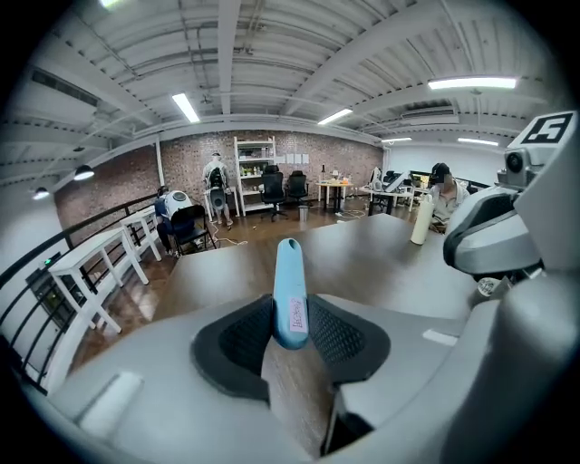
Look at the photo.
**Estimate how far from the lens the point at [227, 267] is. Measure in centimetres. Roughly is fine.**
About 43cm.

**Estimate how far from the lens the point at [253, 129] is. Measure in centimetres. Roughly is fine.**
About 338cm.

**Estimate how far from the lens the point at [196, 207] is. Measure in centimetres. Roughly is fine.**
About 146cm.

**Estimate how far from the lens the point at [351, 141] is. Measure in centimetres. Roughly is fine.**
About 486cm.

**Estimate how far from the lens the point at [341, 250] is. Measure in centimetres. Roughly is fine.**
About 49cm.

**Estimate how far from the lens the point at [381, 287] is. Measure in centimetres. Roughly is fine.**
About 31cm.

